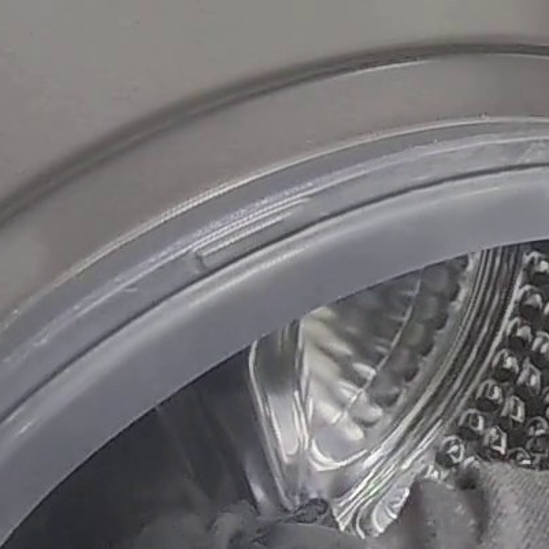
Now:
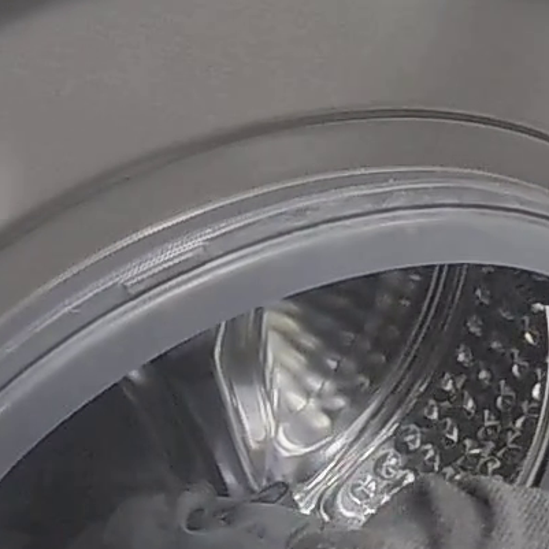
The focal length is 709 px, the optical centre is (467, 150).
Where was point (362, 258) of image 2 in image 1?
[489, 226]
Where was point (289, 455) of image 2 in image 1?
[323, 469]
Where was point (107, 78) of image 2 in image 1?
out of view
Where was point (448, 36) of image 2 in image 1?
out of view
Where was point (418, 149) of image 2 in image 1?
out of view
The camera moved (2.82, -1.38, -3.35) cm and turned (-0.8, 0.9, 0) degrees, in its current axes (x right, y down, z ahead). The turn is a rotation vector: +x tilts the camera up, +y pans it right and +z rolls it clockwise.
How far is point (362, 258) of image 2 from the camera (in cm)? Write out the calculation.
Match in image 1: (489, 226)
Lens distortion: small
Without the rotation = (489, 226) rotated by (0.8, -0.9, 0) degrees = (478, 216)
Disparity in x = 478 - 362 = 116 px
Pixels from centre = 478 - 467 = 11 px
Depth = (focal length * move right - pixels from centre * move ahead) / disparity = (709 * 2.82 - 11 * (-3.35)) / 116 = (1999.38 - (-36.85)) / 116 = 2036.23 / 116 = 17.6 cm
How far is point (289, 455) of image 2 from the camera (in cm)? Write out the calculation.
Match in image 1: (323, 469)
Lens distortion: too large to triangulate
Estimated depth: about 53.3 cm
